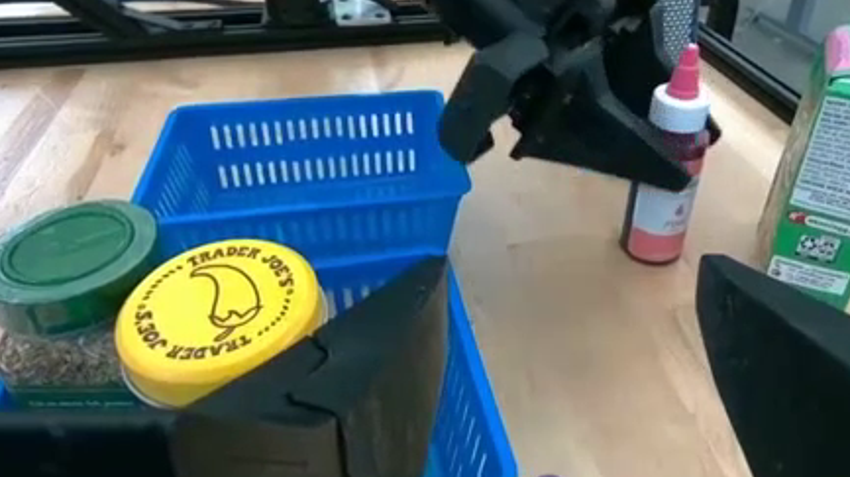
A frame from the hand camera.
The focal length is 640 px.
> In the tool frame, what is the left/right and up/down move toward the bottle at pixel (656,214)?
6.4 centimetres to the right, 7.9 centimetres down.
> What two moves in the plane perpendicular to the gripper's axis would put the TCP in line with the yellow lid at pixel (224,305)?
8.3 centimetres to the left, 3.1 centimetres down.
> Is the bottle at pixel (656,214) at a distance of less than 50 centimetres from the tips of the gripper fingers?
Yep.
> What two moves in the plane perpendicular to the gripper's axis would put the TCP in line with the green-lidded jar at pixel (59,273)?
13.1 centimetres to the left, 2.7 centimetres down.
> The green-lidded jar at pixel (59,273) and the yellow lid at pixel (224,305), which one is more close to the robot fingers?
The yellow lid.
